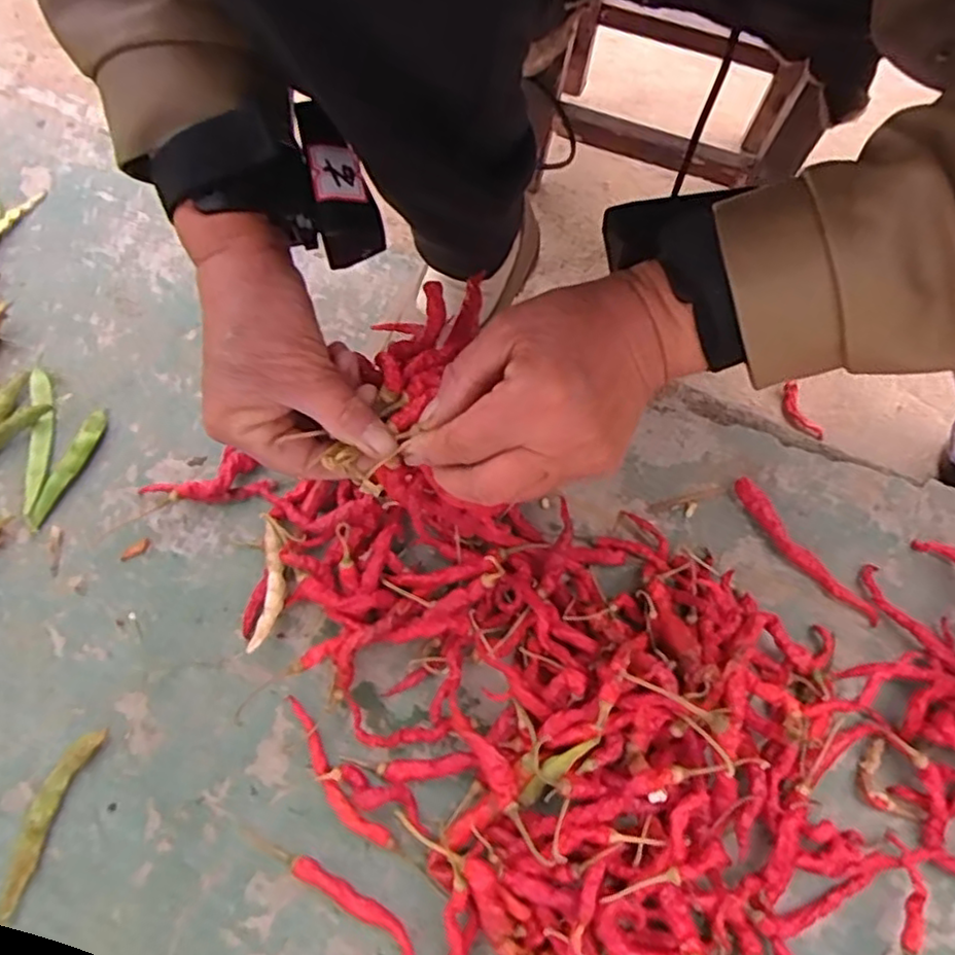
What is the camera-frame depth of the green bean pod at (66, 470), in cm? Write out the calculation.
Edges: (106, 413), (27, 524)
Physical span parallel to the image plane ≈ 9.8 cm
Span in the image = √((106 − 27)² + (524 − 413)²) = 136 px
Focal length ≈ 670 px
Distance from the camera = focal length × physical span / span in the image = 670 × 9.8 / 136 = 48.3 cm
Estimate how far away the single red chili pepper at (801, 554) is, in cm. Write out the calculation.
Edges: (735, 481), (874, 626)
Physical span parallel to the image plane ≈ 13.3 cm
Span in the image = √((874 − 735)² + (626 − 481)²) = 201 px
Distance from the camera = focal length × physical span / span in the image = 670 × 13.3 / 201 = 44.3 cm
